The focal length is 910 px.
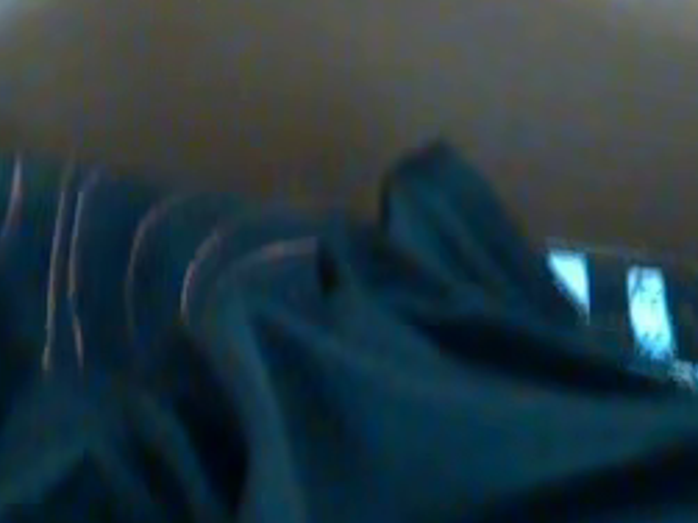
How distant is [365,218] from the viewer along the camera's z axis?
0.673ft

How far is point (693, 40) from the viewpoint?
0.210 metres

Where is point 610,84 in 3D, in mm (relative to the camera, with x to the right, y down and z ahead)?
(58, -39, 210)

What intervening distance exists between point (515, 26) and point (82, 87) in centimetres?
9.4

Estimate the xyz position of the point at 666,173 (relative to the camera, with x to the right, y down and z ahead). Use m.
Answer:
(0.074, -0.020, 0.220)

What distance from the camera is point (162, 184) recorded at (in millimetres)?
197

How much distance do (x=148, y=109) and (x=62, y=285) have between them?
0.042 metres

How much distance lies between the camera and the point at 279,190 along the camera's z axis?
20.4 centimetres

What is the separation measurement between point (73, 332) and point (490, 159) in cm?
10.1

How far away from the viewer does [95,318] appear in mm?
188

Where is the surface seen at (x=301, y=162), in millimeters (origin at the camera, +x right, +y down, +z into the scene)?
(-11, -22, 203)

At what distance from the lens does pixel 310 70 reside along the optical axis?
0.196 metres

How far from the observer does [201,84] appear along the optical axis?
7.61 inches

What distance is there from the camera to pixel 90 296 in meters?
0.188

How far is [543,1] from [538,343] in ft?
0.243

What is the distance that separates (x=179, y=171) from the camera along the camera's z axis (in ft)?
0.651
